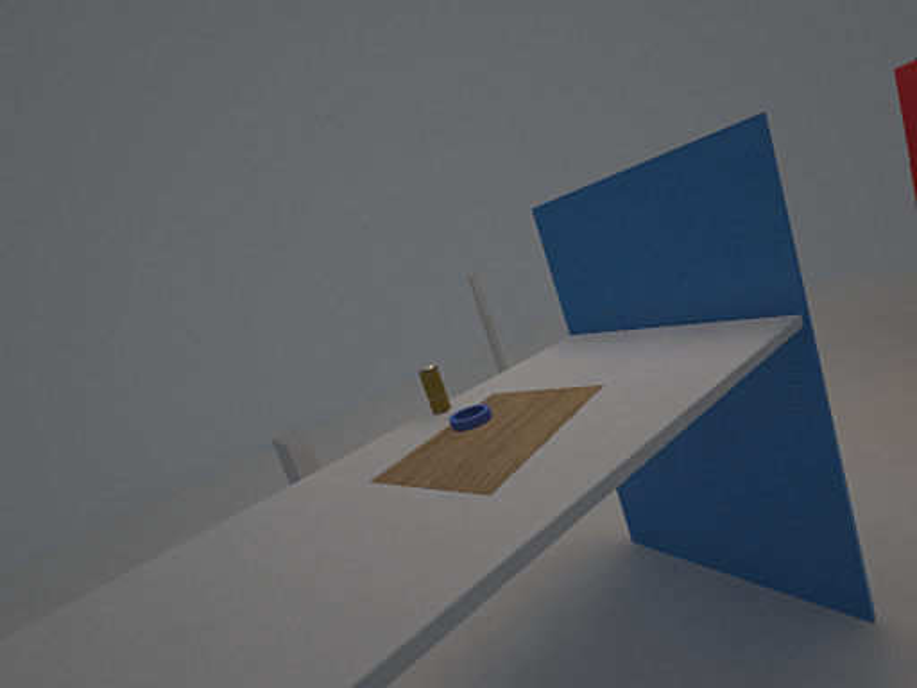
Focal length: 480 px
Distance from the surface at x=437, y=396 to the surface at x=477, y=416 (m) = 0.213
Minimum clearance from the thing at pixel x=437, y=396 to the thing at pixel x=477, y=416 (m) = 0.109
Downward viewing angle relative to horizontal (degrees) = 9
